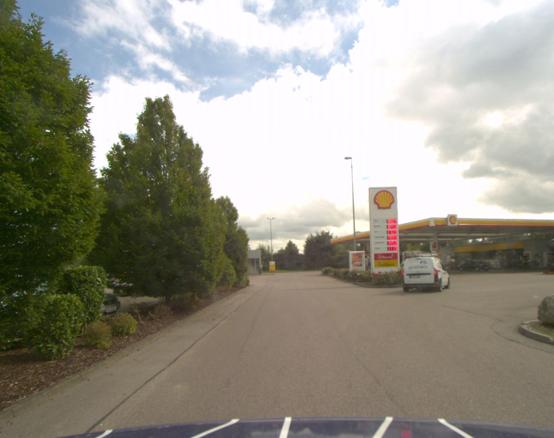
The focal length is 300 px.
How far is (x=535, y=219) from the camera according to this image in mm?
32645

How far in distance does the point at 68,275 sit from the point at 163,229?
446cm

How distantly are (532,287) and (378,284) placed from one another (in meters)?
8.27

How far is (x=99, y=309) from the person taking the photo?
6.09m

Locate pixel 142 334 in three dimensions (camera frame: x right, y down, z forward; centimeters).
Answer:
(-308, 265, 668)

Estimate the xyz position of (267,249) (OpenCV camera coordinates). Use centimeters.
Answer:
(-224, 752, 7319)

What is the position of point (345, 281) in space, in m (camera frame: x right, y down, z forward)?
(6.36, 5.75, 26.68)

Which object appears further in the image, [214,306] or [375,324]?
[214,306]

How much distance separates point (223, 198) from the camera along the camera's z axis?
19606 millimetres

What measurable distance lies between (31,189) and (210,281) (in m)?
6.37

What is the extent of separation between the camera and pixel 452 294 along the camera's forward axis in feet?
45.1

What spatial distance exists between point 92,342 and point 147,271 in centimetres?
332

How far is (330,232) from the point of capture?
240 feet

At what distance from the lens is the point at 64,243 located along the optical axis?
373 centimetres

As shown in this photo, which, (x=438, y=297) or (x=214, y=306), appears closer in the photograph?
(x=214, y=306)

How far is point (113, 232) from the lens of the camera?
8777 mm

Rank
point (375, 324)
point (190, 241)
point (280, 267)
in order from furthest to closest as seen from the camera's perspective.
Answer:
point (280, 267)
point (190, 241)
point (375, 324)

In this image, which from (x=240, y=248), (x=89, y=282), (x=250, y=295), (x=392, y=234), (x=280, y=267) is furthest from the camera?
(x=280, y=267)

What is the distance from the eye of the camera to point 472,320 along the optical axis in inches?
307

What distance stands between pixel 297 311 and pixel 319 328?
3.07m

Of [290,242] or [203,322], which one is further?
[290,242]

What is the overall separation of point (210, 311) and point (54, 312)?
6519mm

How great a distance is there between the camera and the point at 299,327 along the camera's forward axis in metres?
7.54
